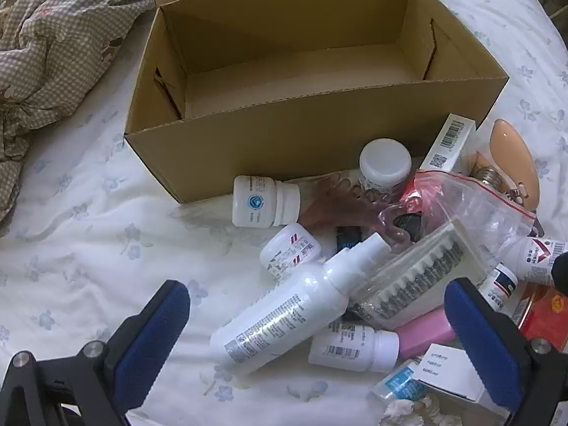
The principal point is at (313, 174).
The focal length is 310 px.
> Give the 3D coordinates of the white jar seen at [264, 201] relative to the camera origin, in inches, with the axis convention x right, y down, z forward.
(-1.5, 0.3, 8.7)
